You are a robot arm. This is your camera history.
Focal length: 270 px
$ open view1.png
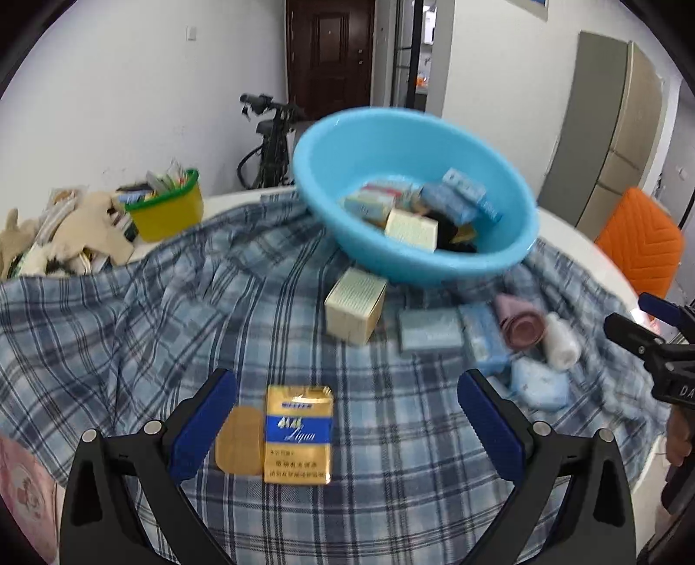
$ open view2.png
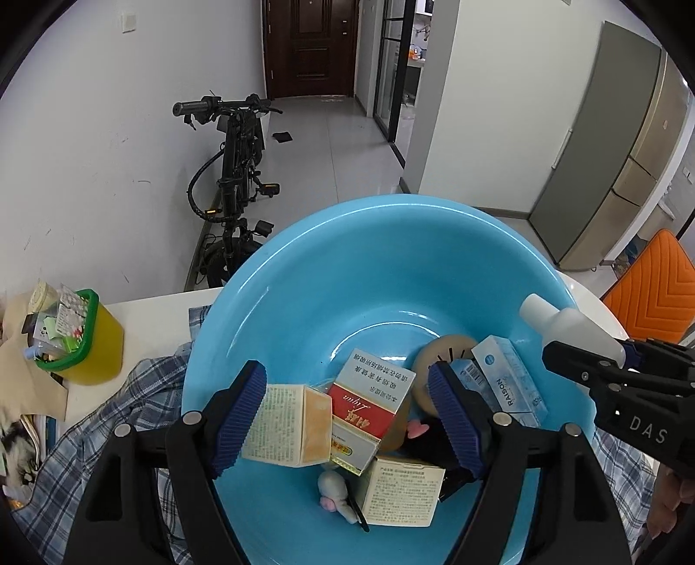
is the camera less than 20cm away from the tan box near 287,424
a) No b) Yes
b)
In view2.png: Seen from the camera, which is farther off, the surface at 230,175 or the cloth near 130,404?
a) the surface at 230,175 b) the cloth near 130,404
a)
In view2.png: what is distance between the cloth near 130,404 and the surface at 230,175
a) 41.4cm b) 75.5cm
b)
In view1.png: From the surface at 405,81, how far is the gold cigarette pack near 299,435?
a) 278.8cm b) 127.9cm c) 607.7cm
a)
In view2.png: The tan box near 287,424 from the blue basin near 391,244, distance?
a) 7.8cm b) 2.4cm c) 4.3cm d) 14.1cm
d)
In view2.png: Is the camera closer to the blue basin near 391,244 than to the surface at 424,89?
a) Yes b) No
a)
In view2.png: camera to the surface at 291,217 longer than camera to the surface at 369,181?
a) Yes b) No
b)
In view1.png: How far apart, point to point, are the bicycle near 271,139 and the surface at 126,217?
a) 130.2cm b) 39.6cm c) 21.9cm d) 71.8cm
d)
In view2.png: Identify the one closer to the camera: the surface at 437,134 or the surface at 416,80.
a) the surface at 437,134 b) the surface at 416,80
a)
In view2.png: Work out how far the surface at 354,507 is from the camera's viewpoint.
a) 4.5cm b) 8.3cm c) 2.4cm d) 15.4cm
d)
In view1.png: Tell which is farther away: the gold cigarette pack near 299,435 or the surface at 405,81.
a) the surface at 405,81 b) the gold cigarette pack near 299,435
a)
